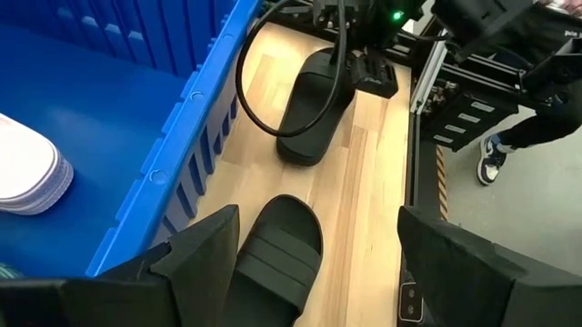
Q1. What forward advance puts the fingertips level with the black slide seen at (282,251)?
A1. 17.2 cm

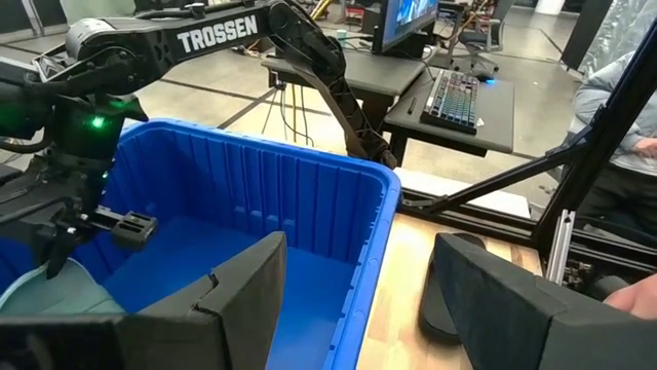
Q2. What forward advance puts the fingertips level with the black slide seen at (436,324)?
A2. 28.4 cm

